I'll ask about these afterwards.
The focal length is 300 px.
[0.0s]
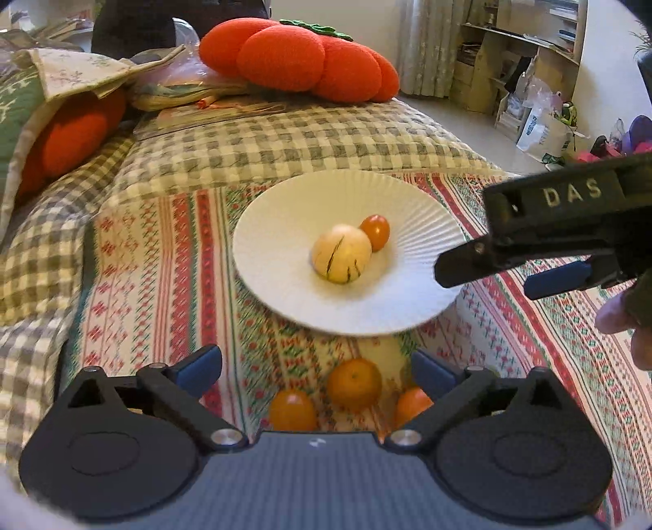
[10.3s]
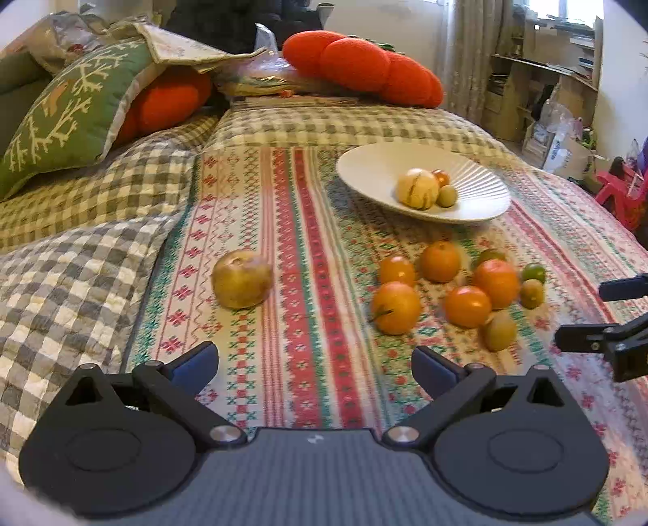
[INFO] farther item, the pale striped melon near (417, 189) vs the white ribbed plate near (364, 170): The white ribbed plate.
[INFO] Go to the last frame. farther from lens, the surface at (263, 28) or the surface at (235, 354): The surface at (263, 28).
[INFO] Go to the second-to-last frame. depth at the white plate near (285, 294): 24 centimeters.
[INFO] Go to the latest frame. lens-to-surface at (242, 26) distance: 80 centimeters.
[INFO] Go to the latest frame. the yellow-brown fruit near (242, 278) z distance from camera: 22 centimeters.
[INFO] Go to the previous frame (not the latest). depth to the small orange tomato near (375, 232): 29 centimeters.
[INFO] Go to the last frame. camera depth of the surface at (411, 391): 18 centimeters.
